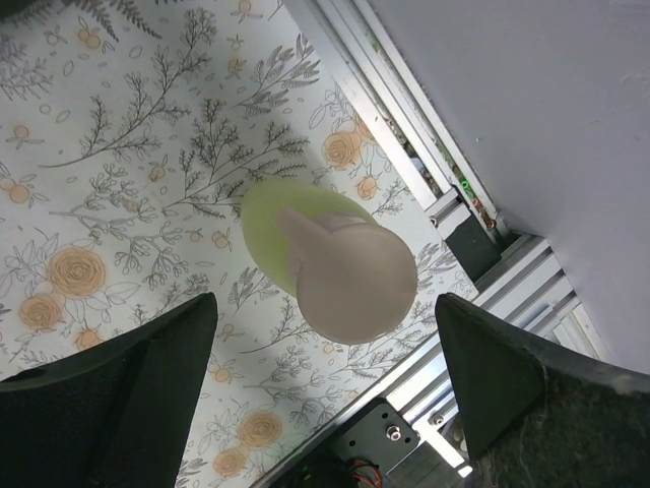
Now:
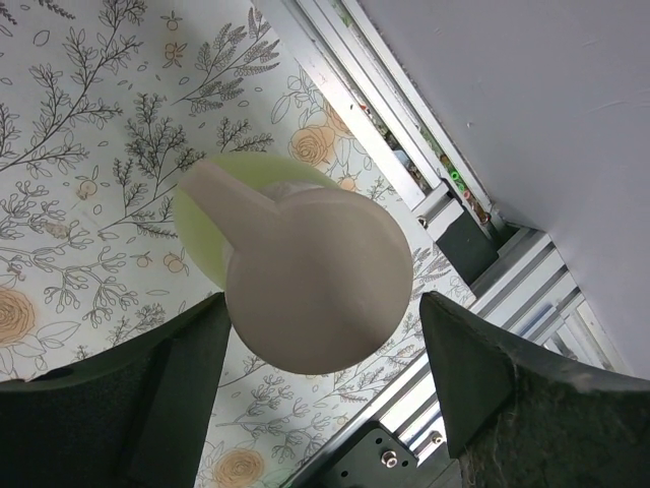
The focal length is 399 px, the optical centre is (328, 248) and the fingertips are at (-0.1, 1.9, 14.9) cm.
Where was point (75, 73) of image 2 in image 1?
[158, 80]
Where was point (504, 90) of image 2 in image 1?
[506, 110]
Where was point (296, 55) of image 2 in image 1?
[333, 73]
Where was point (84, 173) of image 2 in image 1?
[156, 160]
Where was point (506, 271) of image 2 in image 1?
[507, 271]
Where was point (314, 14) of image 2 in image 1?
[349, 41]
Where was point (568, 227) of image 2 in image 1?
[566, 234]
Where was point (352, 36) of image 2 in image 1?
[380, 59]
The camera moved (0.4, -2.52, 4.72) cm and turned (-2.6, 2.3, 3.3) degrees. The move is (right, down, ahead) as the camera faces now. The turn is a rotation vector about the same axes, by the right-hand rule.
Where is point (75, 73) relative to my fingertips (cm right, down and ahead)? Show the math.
In image 1: (158, 80)
Lens distortion: small
Without the rotation = (158, 80) rotated by (2.6, -2.3, -3.3) degrees = (125, 66)
Disparity in x = 125 - 75 = 50 px
Pixels from centre = 125 - 328 = -203 px
Depth = (focal length * move right - pixels from centre * move ahead) / disparity = (399 * 0.4 - (-203) * 4.72) / 50 = (159.6 - (-958.16)) / 50 = 1117.76 / 50 = 22.4 cm
Right of the camera: about -14.4 cm
Down from the camera: about -10.0 cm
Offset = (right, down, depth) - fingertips = (-14.4, -10.0, 22.4) - (-0.1, 1.9, 14.9) = (-14.3, -11.9, 7.5) cm
Between the fingers? no
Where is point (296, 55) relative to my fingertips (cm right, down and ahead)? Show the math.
In image 1: (333, 73)
Lens distortion: small
Without the rotation = (333, 73) rotated by (2.6, -2.3, -3.3) degrees = (306, 51)
Disparity in x = 306 - 296 = 10 px
Pixels from centre = 306 - 328 = -22 px
Depth = (focal length * move right - pixels from centre * move ahead) / disparity = (399 * 0.4 - (-22) * 4.72) / 10 = (159.6 - (-103.84)) / 10 = 263.44 / 10 = 26.3 cm
Right of the camera: about -2.2 cm
Down from the camera: about -12.9 cm
Offset = (right, down, depth) - fingertips = (-2.2, -12.9, 26.3) - (-0.1, 1.9, 14.9) = (-2.1, -14.8, 11.4) cm
Between the fingers? no
